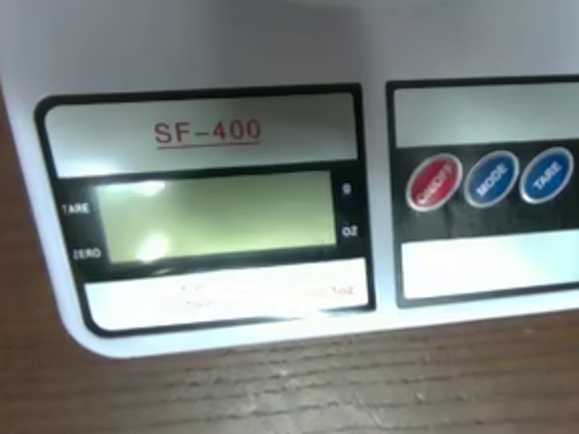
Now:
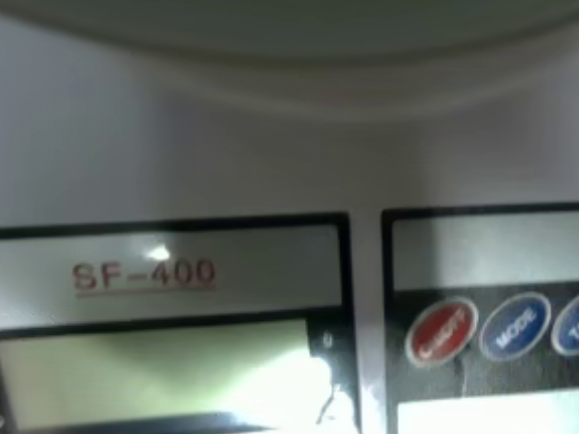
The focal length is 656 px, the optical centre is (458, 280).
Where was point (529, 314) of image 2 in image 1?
[502, 168]
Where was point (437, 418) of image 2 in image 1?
[432, 257]
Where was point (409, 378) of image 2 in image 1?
[410, 221]
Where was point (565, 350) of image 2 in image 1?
[531, 199]
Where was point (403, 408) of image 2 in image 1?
[405, 247]
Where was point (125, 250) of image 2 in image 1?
[194, 112]
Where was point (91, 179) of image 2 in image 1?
[168, 56]
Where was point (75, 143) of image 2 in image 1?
[156, 27]
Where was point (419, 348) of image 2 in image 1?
[416, 196]
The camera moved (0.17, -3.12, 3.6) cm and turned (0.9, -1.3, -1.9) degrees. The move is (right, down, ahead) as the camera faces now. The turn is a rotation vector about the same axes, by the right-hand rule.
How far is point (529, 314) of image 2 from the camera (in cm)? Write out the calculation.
Same point in image 1: (502, 168)
Lens distortion: small
With the camera's turn undone = (502, 168) rotated by (-0.9, 1.3, 1.9) degrees = (520, 180)
Disparity in y = 180 − 314 = -134 px
Pixels from centre = 180 − 280 = -100 px
Depth = (focal length × move down − pixels from centre × move ahead) ÷ disparity = (656 × (-3.12) − (-100) × 3.6) ÷ (-134) = (-2046.72 − (-360)) ÷ (-134) = -1686.72 ÷ (-134) = 12.6 cm
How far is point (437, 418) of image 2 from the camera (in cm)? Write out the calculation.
Same point in image 1: (432, 257)
Lens distortion: small
With the camera's turn undone = (432, 257) rotated by (-0.9, 1.3, 1.9) degrees = (448, 267)
Disparity in y = 267 − 418 = -151 px
Pixels from centre = 267 − 280 = -13 px
Depth = (focal length × move down − pixels from centre × move ahead) ÷ disparity = (656 × (-3.12) − (-13) × 3.6) ÷ (-151) = (-2046.72 − (-46.8)) ÷ (-151) = -1999.92 ÷ (-151) = 13.2 cm
